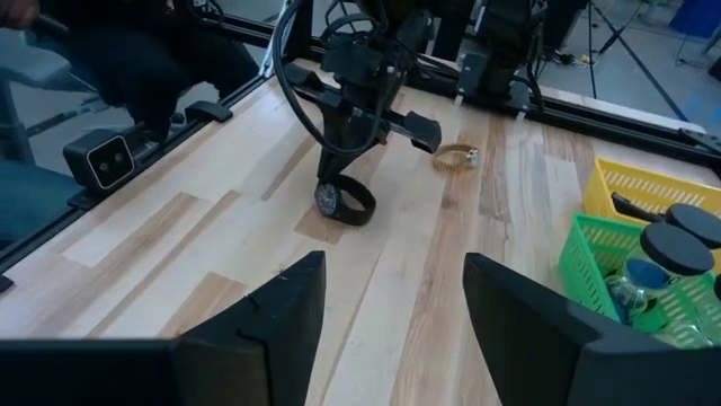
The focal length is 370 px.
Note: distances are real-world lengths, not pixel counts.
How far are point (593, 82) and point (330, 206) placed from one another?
346.4cm

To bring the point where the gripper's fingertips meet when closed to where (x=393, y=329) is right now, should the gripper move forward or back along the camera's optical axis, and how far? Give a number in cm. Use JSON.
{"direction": "forward", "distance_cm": 19.4}

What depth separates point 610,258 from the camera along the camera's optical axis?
0.372 m

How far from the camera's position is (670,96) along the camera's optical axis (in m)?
3.157

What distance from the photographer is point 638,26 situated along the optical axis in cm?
476.9

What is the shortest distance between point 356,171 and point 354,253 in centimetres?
13.0

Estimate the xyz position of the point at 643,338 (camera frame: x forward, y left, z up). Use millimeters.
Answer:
(60, -47, -22)

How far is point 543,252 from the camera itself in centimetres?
39.3

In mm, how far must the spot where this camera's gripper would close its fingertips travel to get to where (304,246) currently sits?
255

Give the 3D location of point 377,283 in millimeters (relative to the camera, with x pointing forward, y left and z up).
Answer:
(334, -16, -71)

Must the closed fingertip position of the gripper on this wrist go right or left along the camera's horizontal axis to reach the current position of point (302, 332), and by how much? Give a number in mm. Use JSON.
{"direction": "left", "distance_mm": 23}

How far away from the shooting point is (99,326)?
0.891 ft

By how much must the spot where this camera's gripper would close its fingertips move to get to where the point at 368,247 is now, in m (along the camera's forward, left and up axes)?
(0.256, 0.002, -0.024)

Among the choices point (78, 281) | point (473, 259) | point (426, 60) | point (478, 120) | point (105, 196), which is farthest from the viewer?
point (426, 60)

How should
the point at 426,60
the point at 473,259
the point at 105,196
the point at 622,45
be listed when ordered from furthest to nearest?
1. the point at 622,45
2. the point at 426,60
3. the point at 105,196
4. the point at 473,259

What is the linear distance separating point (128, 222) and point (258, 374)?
0.355m

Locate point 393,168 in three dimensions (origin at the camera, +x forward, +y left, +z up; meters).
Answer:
(0.468, -0.043, 0.046)

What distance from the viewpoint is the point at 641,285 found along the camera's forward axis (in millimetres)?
291

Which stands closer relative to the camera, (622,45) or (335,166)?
(335,166)

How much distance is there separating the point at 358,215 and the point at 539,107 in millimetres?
428

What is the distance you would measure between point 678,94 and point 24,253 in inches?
173.19

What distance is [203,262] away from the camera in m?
0.326

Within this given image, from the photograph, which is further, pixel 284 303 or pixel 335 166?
pixel 335 166

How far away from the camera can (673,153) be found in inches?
23.20

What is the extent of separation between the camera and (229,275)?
31.9 cm

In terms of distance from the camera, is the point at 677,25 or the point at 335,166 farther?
the point at 677,25

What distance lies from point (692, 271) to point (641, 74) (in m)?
4.301
